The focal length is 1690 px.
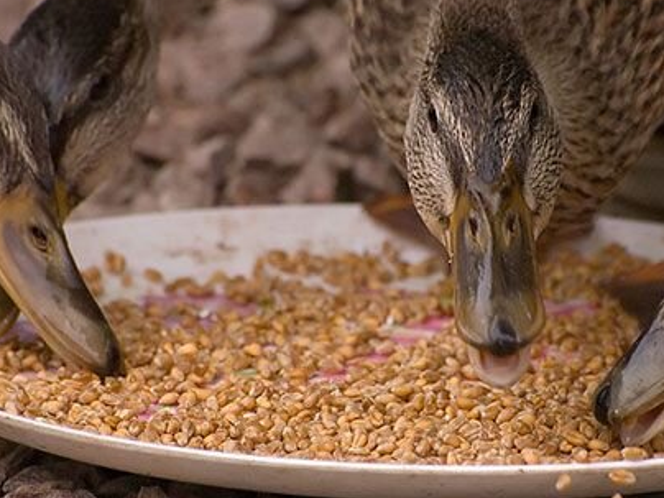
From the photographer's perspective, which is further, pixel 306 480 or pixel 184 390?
pixel 184 390

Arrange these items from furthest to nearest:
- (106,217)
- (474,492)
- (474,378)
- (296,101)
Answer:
(296,101)
(106,217)
(474,378)
(474,492)

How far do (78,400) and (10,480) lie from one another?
0.60ft

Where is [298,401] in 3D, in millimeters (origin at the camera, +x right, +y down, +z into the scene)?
(-59, 266, 2941)

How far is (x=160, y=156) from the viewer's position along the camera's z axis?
4596 mm

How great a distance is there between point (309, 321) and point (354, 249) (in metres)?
0.47

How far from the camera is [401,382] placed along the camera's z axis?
9.87 ft

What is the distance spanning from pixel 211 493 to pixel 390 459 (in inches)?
14.3

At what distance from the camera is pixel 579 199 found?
11.1ft

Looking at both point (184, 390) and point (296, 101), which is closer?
point (184, 390)

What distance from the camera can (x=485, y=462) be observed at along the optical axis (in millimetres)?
2617

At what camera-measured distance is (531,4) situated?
3249mm

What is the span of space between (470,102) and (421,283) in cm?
100

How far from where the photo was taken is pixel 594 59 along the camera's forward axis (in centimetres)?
327

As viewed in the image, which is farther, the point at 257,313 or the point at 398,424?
the point at 257,313

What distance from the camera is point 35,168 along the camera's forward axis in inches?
126

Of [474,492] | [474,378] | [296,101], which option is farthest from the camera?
[296,101]

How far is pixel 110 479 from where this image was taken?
291 cm

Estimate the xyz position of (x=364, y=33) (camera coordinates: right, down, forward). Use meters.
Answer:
(0.07, -0.45, 3.51)

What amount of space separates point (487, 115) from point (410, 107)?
0.40 metres

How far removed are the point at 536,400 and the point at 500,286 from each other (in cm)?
34

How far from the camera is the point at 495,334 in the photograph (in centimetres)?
257

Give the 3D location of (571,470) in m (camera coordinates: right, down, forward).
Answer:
(0.36, 0.33, 2.52)
